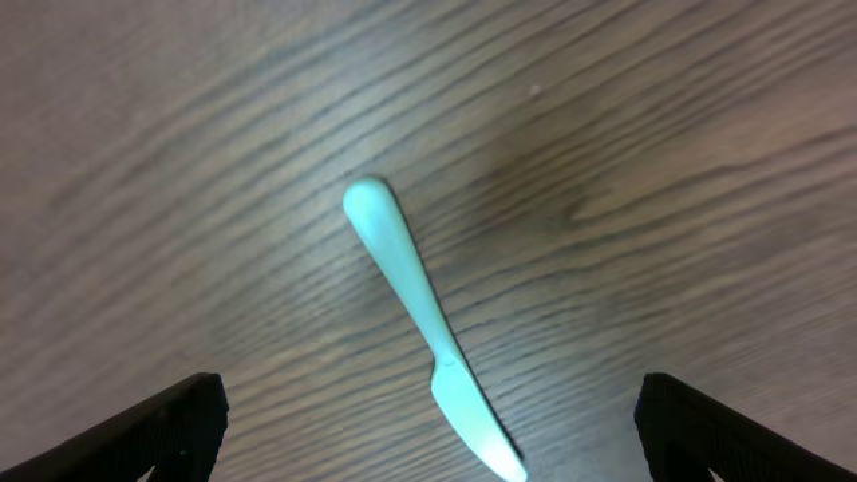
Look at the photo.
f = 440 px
If the hand keeps moving straight where it points, how far until the fingertips are level with the bent white utensil?
Roughly 4.3 inches.
Right or left: which way to slide the gripper toward the bent white utensil?
Left.
